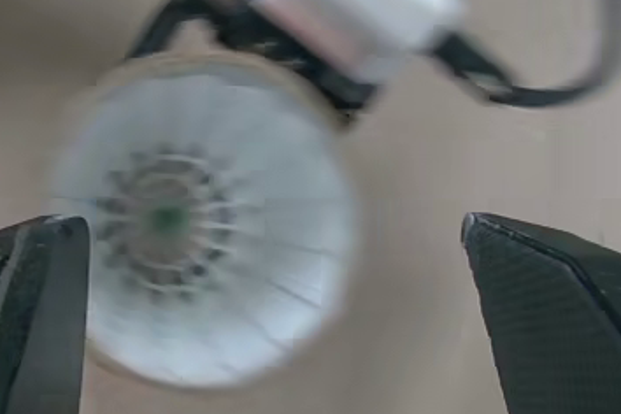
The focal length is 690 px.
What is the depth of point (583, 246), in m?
0.079
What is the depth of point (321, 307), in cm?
14.7
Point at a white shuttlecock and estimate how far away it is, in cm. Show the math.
Pixel: (200, 213)
Edge pixels: (165, 57), (248, 379)
Size in pixels = sqrt((248 - 165)**2 + (379 - 57)**2) = 333 px
True size ~ 7.1 cm
Distance = focal length * true size / size in pixels = 690 * 7.1 / 333 = 14.7 cm
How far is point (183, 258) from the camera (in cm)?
16.2
